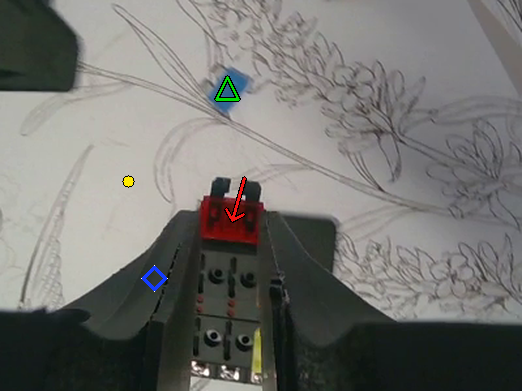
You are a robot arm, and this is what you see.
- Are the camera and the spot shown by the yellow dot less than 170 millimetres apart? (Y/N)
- N
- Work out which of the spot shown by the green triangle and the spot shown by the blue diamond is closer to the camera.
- the spot shown by the blue diamond
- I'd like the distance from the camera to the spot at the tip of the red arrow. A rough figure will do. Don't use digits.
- one hundred forty-nine millimetres
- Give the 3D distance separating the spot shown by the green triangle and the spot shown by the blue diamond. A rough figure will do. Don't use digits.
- one hundred sixty-eight millimetres
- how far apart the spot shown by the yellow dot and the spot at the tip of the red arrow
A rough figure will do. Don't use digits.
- one hundred twenty-seven millimetres
